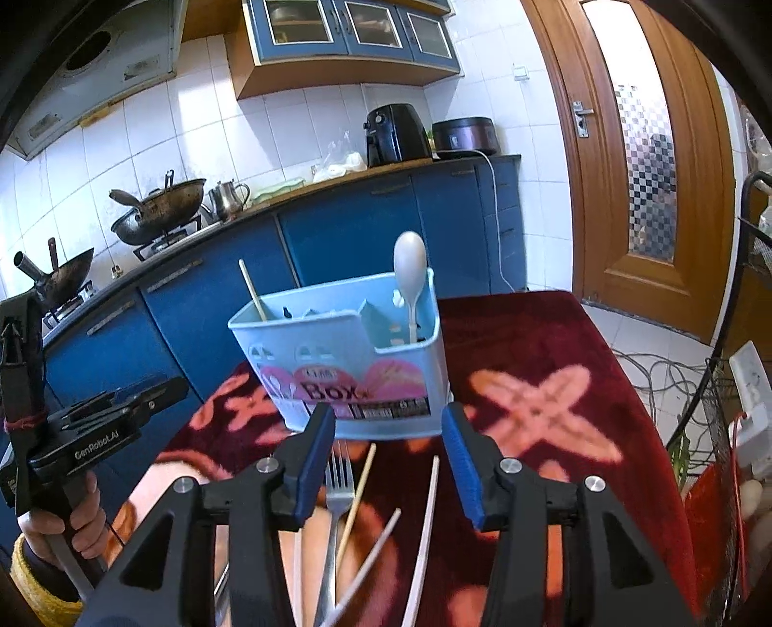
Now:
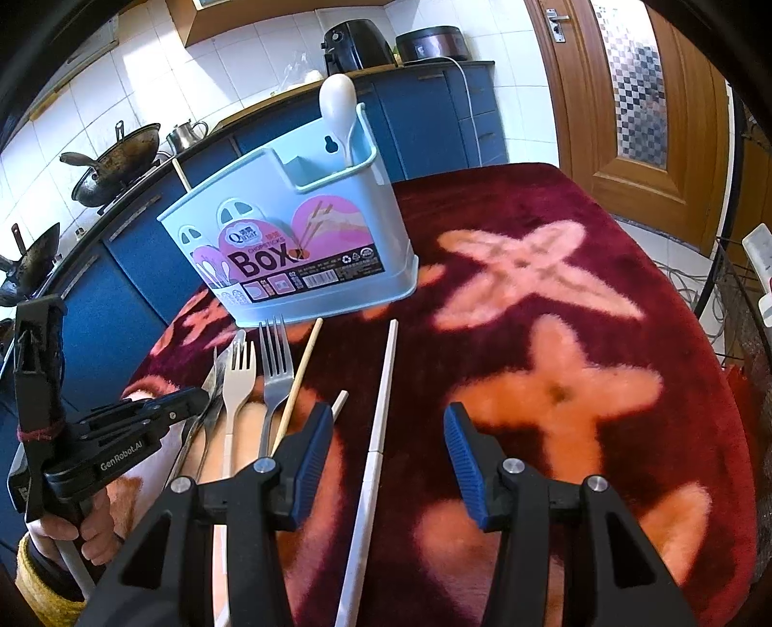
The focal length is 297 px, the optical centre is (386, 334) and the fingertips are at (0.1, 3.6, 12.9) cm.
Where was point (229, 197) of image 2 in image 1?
[312, 340]
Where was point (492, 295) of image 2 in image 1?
[511, 440]
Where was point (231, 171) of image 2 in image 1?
[319, 322]
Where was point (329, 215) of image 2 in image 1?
[397, 373]
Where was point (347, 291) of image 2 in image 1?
[396, 423]
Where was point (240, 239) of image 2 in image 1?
[315, 375]
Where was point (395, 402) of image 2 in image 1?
[437, 522]
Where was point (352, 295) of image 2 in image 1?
[400, 427]
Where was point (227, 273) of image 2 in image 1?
[293, 391]
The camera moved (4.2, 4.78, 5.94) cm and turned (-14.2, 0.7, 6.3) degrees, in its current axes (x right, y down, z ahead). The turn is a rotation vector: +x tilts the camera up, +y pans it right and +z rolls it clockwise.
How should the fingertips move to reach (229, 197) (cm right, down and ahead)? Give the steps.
In image 1: (312, 340)
Lens distortion: too large to triangulate
Estimated depth: about 16.4 cm
Right of the camera: about -10.6 cm
Down from the camera: about -9.3 cm
From the fingertips = (right, down, depth) - fingertips = (-10.6, -9.3, 16.4) - (0.1, 3.6, 12.9) = (-10.7, -12.9, 3.5) cm
Between the fingers? no
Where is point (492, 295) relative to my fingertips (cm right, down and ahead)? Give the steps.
In image 1: (511, 440)
Lens distortion: too large to triangulate
Estimated depth: about 18.9 cm
Right of the camera: about 7.1 cm
Down from the camera: about -2.6 cm
From the fingertips = (right, down, depth) - fingertips = (7.1, -2.6, 18.9) - (0.1, 3.6, 12.9) = (7.0, -6.2, 6.0) cm
Between the fingers? no
